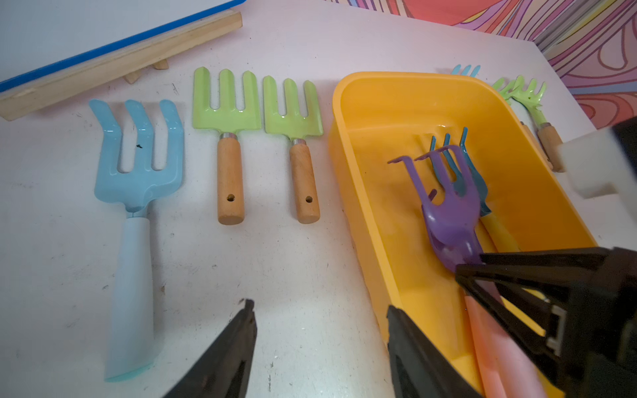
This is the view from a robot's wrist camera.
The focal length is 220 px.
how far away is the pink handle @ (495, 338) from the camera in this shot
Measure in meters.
0.196 meters.
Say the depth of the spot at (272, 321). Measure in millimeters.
188 millimeters.
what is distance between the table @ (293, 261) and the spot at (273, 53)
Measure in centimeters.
26.3 centimeters.
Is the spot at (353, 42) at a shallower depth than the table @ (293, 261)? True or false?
False.
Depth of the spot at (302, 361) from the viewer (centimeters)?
18.4 centimeters.
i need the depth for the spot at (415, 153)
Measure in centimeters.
29.9 centimeters.
